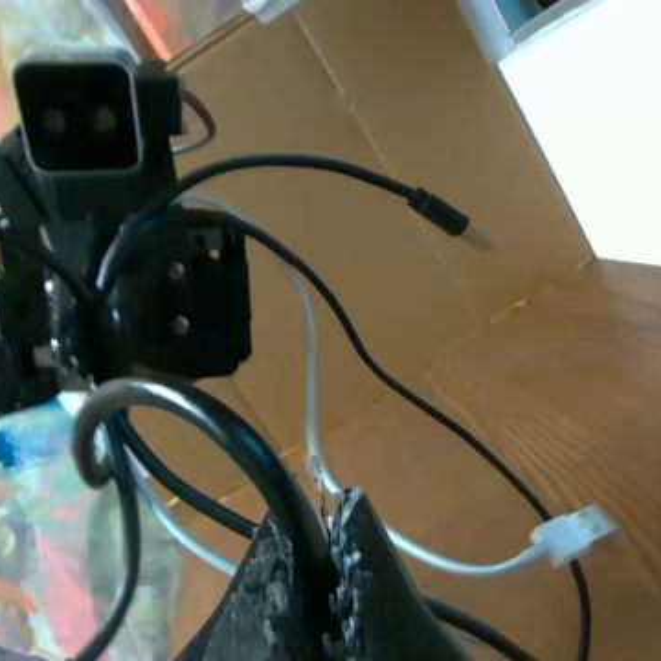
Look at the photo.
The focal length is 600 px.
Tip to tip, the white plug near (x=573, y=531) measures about 5.8 cm.
